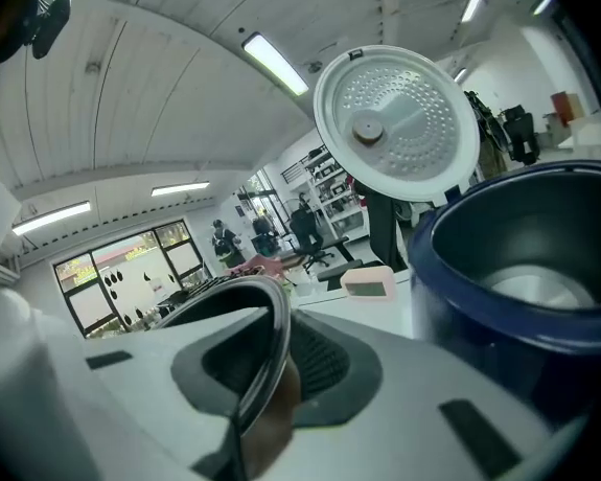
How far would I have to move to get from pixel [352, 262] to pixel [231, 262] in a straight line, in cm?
263.6 cm
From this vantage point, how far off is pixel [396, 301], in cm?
35.1 cm
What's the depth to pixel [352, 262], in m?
0.785 m
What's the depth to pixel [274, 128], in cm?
272.8 cm
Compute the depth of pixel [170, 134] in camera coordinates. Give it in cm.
144.2 cm
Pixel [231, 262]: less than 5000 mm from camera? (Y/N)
Y
